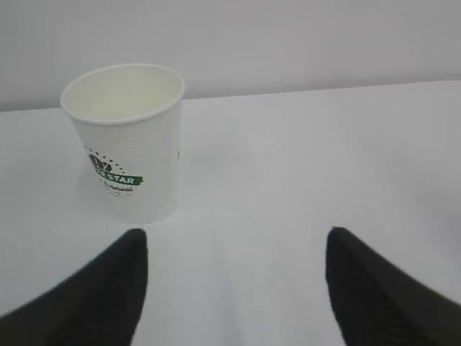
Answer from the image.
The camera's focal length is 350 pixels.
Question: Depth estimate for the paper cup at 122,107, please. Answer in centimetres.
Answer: 30.5

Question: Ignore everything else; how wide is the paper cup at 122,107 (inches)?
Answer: 2.8

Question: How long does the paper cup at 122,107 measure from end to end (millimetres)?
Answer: 119

